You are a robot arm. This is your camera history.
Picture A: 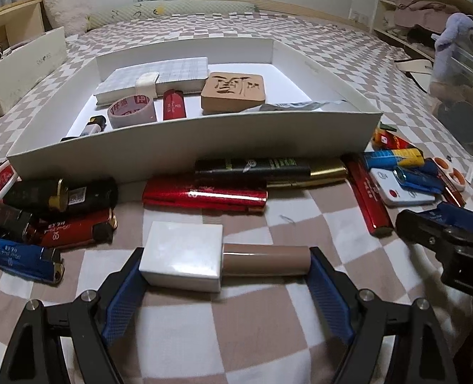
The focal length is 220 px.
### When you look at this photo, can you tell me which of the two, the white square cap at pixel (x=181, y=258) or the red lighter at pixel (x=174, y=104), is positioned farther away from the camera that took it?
red lighter

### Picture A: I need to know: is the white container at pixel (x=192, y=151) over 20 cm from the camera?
no

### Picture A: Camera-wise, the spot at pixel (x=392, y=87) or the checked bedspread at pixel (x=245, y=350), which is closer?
checked bedspread at pixel (x=245, y=350)

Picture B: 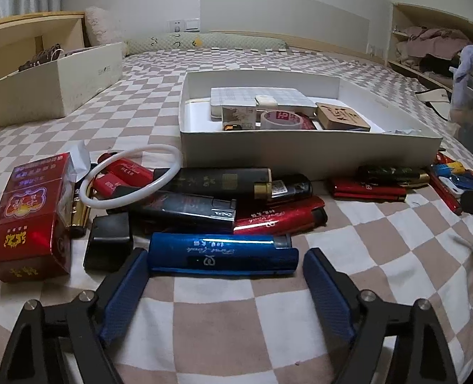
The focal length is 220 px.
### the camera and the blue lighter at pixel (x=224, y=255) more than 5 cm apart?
yes

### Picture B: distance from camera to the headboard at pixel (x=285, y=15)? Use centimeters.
99.1

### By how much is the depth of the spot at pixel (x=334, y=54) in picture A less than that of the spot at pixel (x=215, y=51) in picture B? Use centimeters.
41.2

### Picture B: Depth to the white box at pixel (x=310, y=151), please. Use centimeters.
15.5

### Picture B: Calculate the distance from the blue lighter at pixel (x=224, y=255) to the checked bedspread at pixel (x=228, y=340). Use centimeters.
4.4

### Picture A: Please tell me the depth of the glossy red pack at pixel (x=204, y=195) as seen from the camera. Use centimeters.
13.6

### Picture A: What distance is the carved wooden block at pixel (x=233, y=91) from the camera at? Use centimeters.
20.2

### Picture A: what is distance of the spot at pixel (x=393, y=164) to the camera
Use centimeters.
16.9

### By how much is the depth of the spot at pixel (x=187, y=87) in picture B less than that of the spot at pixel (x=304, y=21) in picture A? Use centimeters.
53.9

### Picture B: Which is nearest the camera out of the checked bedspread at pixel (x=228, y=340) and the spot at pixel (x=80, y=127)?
checked bedspread at pixel (x=228, y=340)

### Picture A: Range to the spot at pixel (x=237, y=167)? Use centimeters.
14.0

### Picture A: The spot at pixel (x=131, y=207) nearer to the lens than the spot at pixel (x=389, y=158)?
yes

